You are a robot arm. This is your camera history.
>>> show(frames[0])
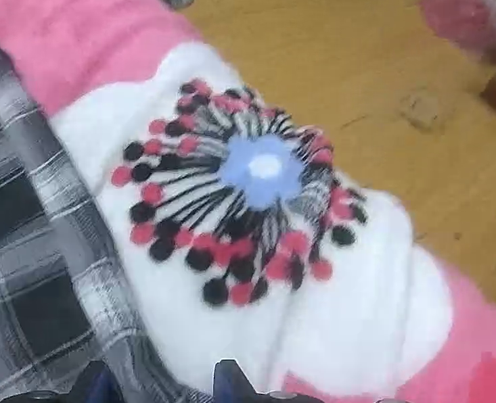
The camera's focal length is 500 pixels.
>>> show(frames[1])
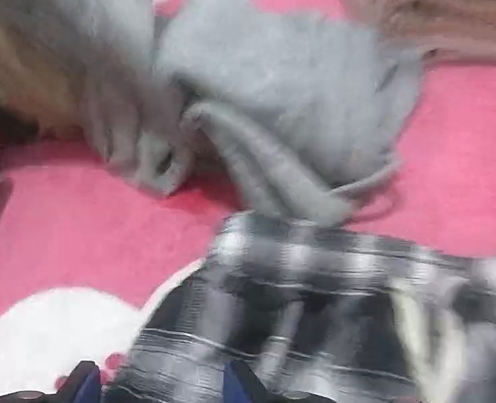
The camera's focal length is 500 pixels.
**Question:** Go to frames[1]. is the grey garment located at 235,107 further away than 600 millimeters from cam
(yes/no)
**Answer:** no

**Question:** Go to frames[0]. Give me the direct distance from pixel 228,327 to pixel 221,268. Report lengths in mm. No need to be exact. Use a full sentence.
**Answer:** The real-world distance between pixel 228,327 and pixel 221,268 is approximately 23 millimeters.

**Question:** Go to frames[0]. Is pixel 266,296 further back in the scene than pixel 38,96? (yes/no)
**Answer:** no

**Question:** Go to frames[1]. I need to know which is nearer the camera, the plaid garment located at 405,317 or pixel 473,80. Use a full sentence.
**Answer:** Between the plaid garment located at 405,317 and pixel 473,80, the one that comes first in depth is the plaid garment located at 405,317.

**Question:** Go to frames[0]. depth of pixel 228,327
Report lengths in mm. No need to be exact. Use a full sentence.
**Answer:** Pixel 228,327 lies at roughly 168 millimeters from the camera.

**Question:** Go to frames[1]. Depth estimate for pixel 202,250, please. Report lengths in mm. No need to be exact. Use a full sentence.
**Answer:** From the lens, pixel 202,250 is about 275 millimeters away.

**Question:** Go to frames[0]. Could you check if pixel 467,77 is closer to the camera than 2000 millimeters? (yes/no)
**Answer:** yes

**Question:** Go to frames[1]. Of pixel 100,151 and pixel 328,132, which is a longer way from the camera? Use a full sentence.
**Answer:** Of pixel 100,151 and pixel 328,132, the more remote from the camera is pixel 100,151.

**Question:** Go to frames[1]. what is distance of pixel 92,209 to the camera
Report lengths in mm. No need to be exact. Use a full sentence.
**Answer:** The distance from the camera to pixel 92,209 is 305 millimeters.

